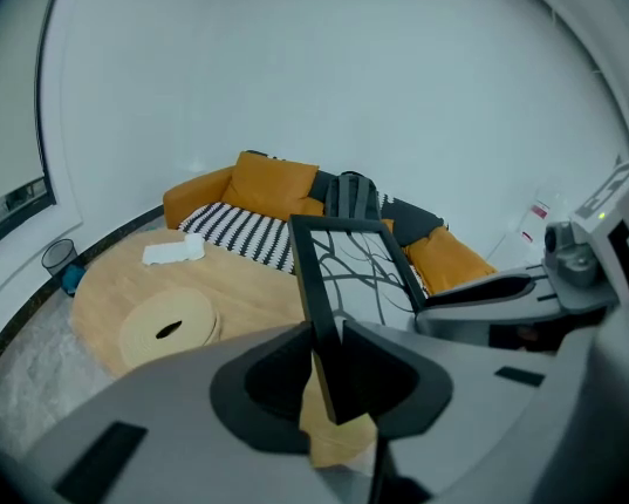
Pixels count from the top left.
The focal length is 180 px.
[request] Which has more distance from the camera: the point at column 182, row 288 or the point at column 239, row 144?
[reply] The point at column 239, row 144
[request] what is distance of the point at column 478, row 196 to the camera
Round it.
[reply] ~94 centimeters
[request] Let me know how far beyond the point at column 196, row 284 the point at column 161, row 204 sits along the viewing direction. Round it.
[reply] ~73 centimeters
[request] Work out how far the point at column 432, row 329 is from the camera's viewpoint. Round it.
[reply] ~11 centimeters
